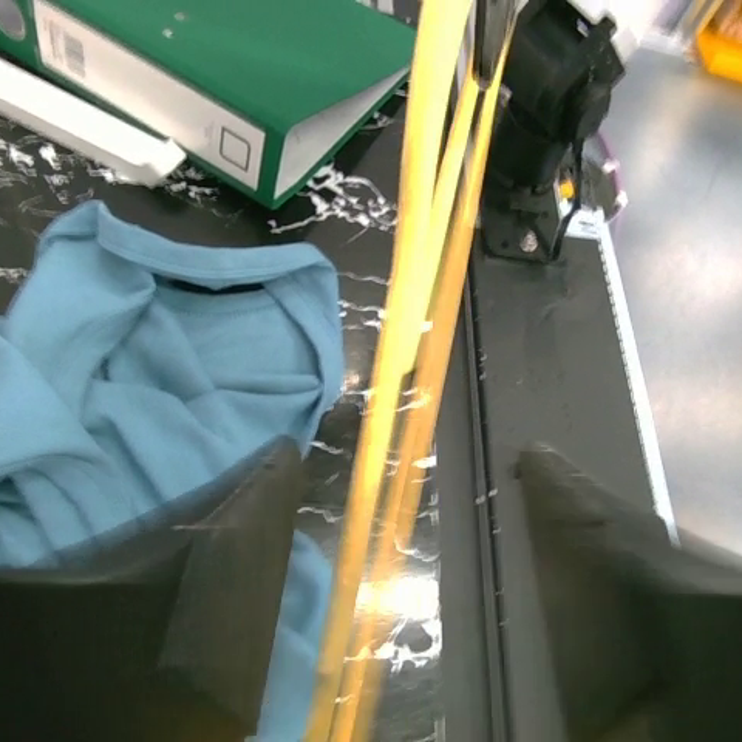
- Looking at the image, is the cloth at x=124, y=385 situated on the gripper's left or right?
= left
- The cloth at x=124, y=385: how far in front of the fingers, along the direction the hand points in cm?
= 12.8
